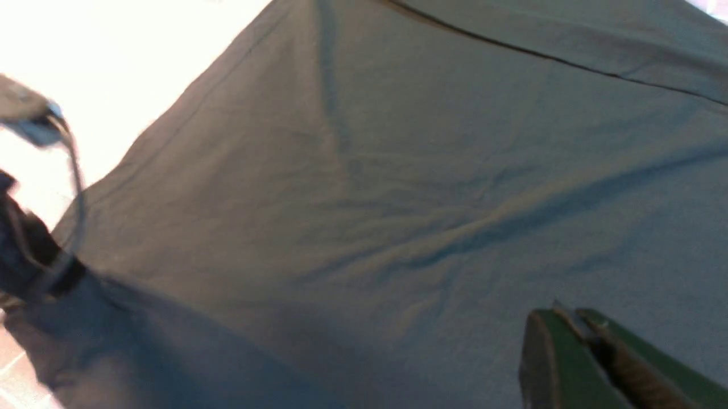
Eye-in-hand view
How much distance separates the camera from the spot at pixel x=440, y=339 in centimeters? A rough figure will do. Leave out the unit.
37

Tell me which of the spot at pixel x=159, y=153 and the spot at pixel x=366, y=218 is more distant from the lens.
spot at pixel x=159, y=153

How far is the shirt at x=364, y=199 to the spot at pixel x=366, y=218 in centimeters? A rough figure will do. Leave out the unit.
2

I'm trying to figure out if the shirt at x=364, y=199 or the spot at pixel x=3, y=285 is closer to the camera. Which?
spot at pixel x=3, y=285

Is the spot at pixel x=553, y=366 or the spot at pixel x=460, y=281 the nearer one?
spot at pixel x=553, y=366

How far is the spot at pixel x=440, y=339 from the spot at pixel x=460, y=281 in centimeters? A rough figure will do. Leave out the unit.
5

